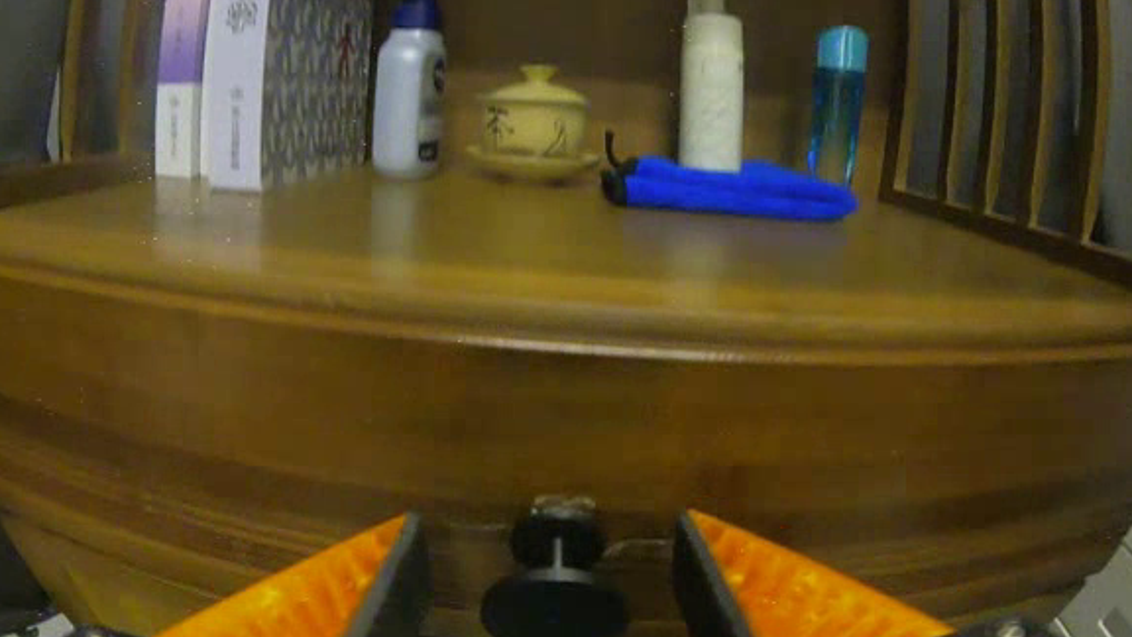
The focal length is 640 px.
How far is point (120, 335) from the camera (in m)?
0.167
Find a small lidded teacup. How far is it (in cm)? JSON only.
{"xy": [535, 122], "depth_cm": 38.3}
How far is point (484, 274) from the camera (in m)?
0.194
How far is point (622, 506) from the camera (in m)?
0.171
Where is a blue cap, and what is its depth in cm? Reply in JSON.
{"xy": [419, 10], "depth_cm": 36.2}
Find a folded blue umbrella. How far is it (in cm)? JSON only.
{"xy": [730, 191], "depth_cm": 34.7}
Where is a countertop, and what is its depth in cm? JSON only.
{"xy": [547, 268], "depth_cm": 20.5}
